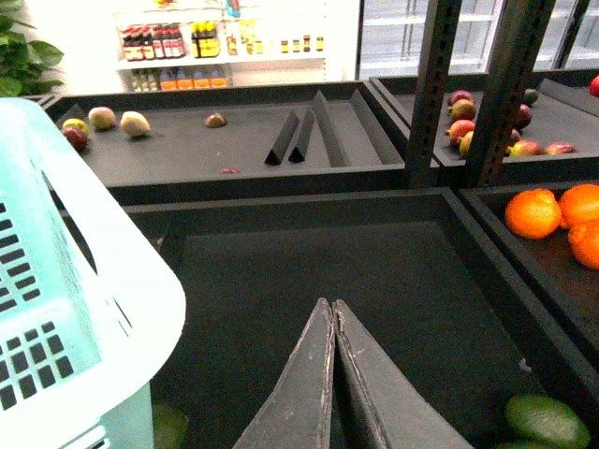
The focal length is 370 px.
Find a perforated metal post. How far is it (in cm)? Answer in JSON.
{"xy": [431, 84], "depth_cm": 68.3}
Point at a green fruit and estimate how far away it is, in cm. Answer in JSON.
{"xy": [547, 419], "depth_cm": 41.9}
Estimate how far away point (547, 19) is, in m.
0.613
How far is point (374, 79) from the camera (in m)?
1.440
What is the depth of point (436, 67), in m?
0.663
